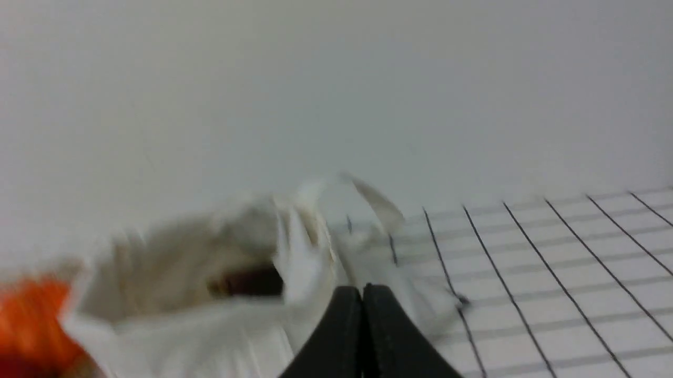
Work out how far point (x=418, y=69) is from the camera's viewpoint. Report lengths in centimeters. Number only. 51.1
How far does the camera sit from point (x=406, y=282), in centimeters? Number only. 41.5
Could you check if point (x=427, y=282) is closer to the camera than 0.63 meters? Yes.
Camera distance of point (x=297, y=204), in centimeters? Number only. 41.8
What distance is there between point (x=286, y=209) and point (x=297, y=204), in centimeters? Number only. 1.0
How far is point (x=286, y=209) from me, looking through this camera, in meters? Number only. 0.416
